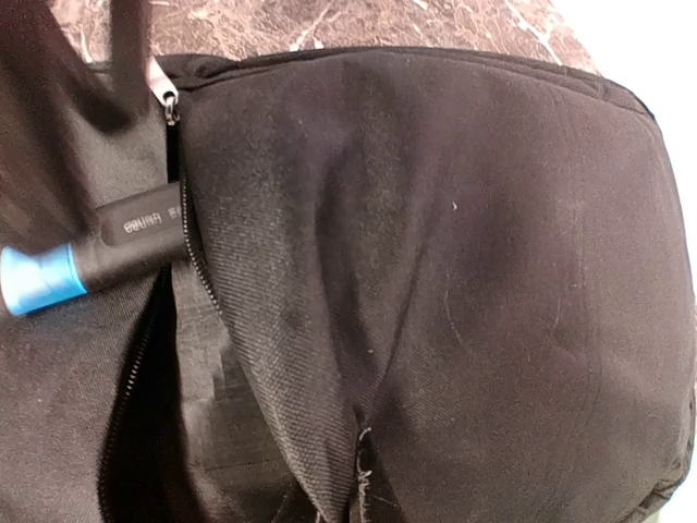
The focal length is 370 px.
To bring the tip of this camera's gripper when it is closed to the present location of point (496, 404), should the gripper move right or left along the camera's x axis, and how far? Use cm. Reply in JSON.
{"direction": "right", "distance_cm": 5.2}

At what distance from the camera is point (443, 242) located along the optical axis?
11.4 cm

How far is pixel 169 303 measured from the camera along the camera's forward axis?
0.108 metres

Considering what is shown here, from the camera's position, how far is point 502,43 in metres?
0.295

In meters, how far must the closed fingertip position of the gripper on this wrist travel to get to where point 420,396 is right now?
0.029

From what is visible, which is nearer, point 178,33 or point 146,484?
point 146,484

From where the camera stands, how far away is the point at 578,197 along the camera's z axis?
5.24 inches

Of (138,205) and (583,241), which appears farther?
(583,241)

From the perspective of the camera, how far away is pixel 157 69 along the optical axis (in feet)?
0.392

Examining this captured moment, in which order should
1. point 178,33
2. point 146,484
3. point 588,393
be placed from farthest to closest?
point 178,33, point 588,393, point 146,484

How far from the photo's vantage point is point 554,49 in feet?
1.035

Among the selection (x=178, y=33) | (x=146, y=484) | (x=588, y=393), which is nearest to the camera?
(x=146, y=484)

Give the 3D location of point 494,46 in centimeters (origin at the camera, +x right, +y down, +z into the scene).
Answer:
(14.7, -20.3, 29.1)

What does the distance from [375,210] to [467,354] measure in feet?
0.176

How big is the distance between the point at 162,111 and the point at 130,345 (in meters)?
0.078

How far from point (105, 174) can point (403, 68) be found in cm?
10.9

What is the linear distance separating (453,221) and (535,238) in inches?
1.40

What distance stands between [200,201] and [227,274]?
21 millimetres

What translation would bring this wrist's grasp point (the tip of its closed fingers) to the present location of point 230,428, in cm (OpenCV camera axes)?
(-3.3, -0.2, 0.8)

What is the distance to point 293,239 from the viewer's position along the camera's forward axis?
83mm

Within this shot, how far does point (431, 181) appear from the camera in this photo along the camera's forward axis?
115mm

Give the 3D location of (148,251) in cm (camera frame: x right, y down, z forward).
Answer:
(-5.7, -0.3, 10.2)

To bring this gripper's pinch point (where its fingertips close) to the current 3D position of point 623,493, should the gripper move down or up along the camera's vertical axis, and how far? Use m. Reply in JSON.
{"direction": "down", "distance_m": 0.060}

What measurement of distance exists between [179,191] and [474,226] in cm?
9.5

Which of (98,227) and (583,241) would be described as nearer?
(98,227)

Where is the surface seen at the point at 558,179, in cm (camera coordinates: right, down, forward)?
(8.9, -3.3, 13.1)

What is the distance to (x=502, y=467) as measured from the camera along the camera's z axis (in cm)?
10.8
